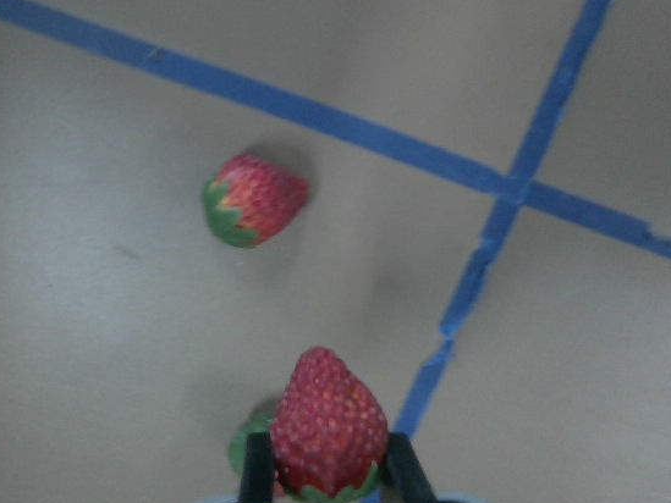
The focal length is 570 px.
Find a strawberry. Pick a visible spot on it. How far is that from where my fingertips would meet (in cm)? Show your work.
Where the fingertips would meet: pixel (327, 470), depth: about 16.0 cm
Strawberry: pixel (253, 197), depth: about 18.4 cm
Forward = object depth - fingertip depth = 18.4 - 16.0 = 2.4 cm
Right of the fingertips: about -2.2 cm
Down from the fingertips: about -8.0 cm
Straight-line distance = sqrt(forward^2 + right^2 + down^2) = sqrt(2.4^2 + (-2.2)^2 + (-8.0)^2) = 8.6 cm
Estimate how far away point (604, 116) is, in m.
0.20
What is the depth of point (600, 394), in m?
0.23
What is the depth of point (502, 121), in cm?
20.3
